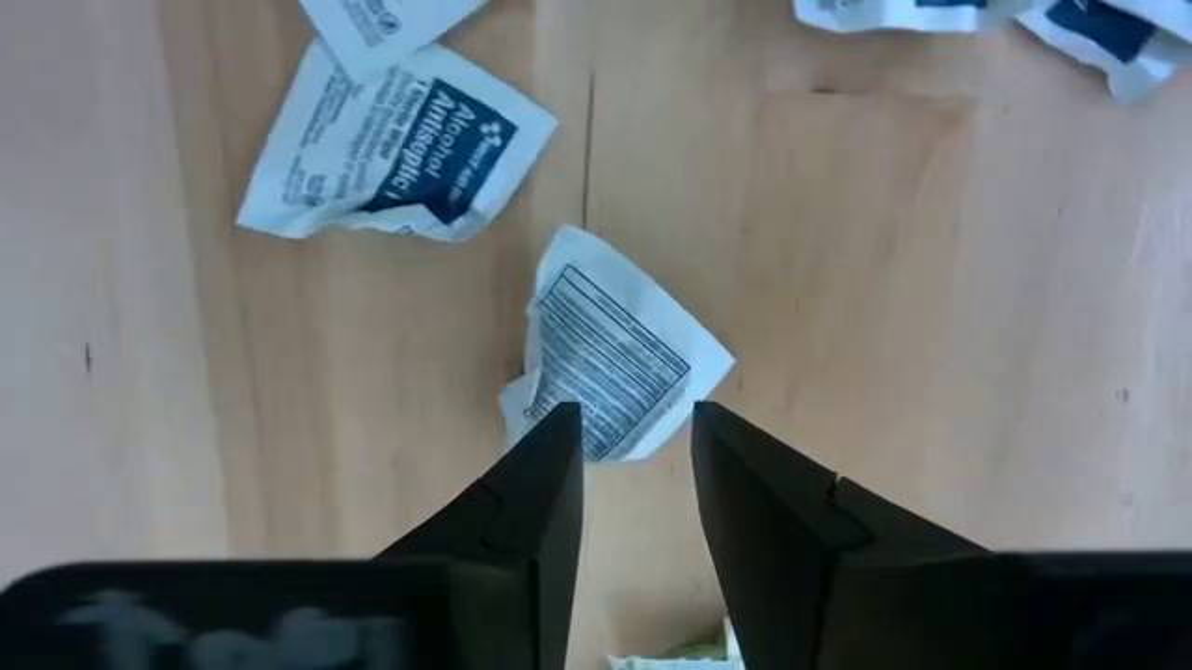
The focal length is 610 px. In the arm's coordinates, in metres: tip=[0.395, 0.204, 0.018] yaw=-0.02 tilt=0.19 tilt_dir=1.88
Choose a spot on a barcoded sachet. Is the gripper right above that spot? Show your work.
Barcoded sachet: at (609, 373)
Where the gripper would land: (649, 406)
Error right in the image ≈ -0.008 m
Error up in the image ≈ 0.007 m
Image right, in the arm's axes = (cos(yaw), sin(yaw)) = (cos(-0.02), sin(-0.02)) = (1.000, -0.020)
Image up, in the arm's axes = (-sin(yaw), cos(yaw)) = (0.020, 1.000)
Move = error right * image right + error up * image up = -0.008 * (1.000, -0.020) + 0.007 * (0.020, 1.000) = (-0.008, 0.007) m
Target = tip + move = (0.395, 0.204) + (-0.008, 0.007) = (0.387, 0.211) m
Distance to move = sqrt((-0.008)^2 + 0.007^2) = 0.011 m
Lined up (within 0.02 m)? 0.011 < 0.02, so yes
